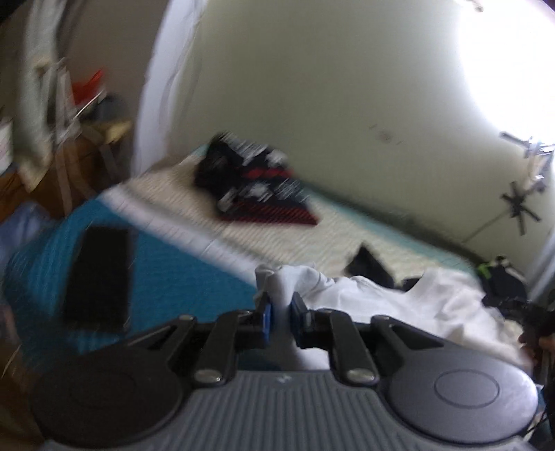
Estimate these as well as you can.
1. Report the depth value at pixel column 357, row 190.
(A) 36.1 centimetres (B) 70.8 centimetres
(B)
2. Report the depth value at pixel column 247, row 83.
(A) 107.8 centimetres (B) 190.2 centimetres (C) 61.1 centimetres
(C)
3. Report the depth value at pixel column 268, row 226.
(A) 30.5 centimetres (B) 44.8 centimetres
(B)
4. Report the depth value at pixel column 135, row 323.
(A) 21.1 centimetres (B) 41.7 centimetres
(A)
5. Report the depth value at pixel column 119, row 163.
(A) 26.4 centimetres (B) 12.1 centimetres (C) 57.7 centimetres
(C)
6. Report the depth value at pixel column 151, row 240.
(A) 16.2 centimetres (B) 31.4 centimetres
(B)
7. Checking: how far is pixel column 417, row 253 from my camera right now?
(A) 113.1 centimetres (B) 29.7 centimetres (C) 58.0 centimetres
(C)
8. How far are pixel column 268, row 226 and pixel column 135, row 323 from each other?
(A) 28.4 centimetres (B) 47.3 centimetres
(A)
